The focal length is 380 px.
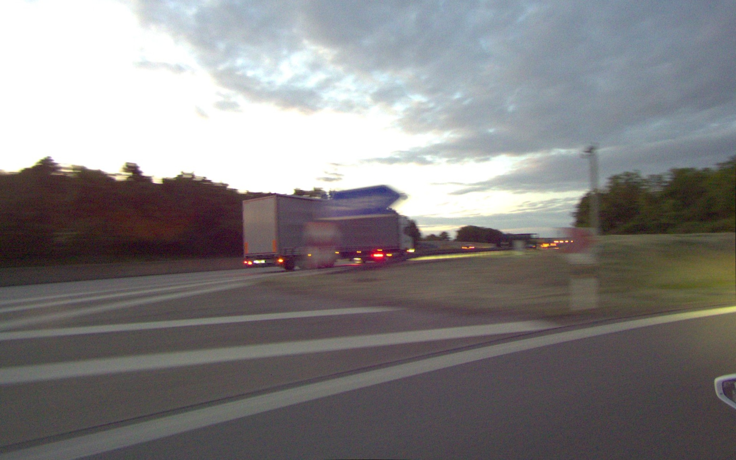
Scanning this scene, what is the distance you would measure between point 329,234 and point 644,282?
954 centimetres

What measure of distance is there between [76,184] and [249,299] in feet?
220

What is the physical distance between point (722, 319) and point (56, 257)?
5752cm

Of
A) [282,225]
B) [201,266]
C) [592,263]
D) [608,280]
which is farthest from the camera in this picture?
[201,266]

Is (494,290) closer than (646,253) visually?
Yes

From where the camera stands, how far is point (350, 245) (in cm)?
2456

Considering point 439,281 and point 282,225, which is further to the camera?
point 282,225

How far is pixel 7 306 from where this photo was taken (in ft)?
27.1

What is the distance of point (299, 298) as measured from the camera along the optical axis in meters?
8.70

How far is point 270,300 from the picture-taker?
8424 millimetres

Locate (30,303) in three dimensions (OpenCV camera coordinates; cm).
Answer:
(-777, 155, 862)

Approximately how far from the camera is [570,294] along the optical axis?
383 inches

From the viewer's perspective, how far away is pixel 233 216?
722 inches

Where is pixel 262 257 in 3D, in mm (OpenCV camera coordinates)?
(-5187, 1119, 18124)

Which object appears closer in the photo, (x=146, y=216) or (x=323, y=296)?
(x=323, y=296)

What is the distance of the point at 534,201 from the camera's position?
799cm

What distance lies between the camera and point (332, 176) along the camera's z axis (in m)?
12.8

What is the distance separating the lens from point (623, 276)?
38.1 ft

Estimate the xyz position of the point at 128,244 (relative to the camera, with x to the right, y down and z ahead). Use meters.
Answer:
(-31.59, 1.46, 49.28)

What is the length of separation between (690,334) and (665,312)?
178 cm

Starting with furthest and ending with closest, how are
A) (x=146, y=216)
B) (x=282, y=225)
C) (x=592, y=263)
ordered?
(x=146, y=216)
(x=282, y=225)
(x=592, y=263)

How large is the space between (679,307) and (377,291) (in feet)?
21.1

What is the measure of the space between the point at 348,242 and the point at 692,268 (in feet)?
55.8
